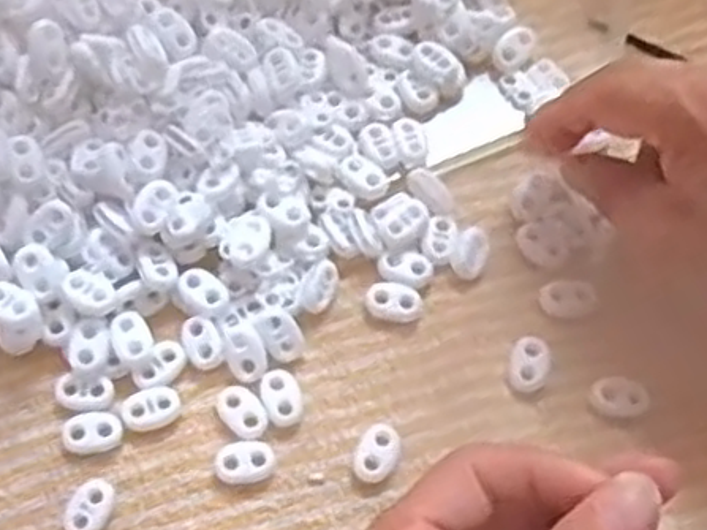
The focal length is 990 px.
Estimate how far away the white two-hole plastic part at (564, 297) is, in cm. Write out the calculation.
Edges: (538, 300), (597, 300)
Real size ≈ 2.4 cm
Apparent size = 597 − 538 = 59 px
Depth = focal length × real size / apparent size = 990 × 2.4 / 59 = 40.3 cm
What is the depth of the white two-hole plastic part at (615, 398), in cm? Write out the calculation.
Edges: (588, 398), (650, 398)
Real size ≈ 2.4 cm
Apparent size = 650 − 588 = 62 px
Depth = focal length × real size / apparent size = 990 × 2.4 / 62 = 38.3 cm
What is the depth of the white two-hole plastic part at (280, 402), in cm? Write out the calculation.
Edges: (280, 368), (281, 429)
Real size ≈ 2.3 cm
Apparent size = √((281 − 280)² + (429 − 368)²) = 61 px
Depth = focal length × real size / apparent size = 990 × 2.3 / 61 = 37.3 cm
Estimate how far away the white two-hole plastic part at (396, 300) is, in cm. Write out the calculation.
Edges: (363, 303), (423, 303)
Real size ≈ 2.4 cm
Apparent size = 423 − 363 = 60 px
Depth = focal length × real size / apparent size = 990 × 2.4 / 60 = 39.6 cm
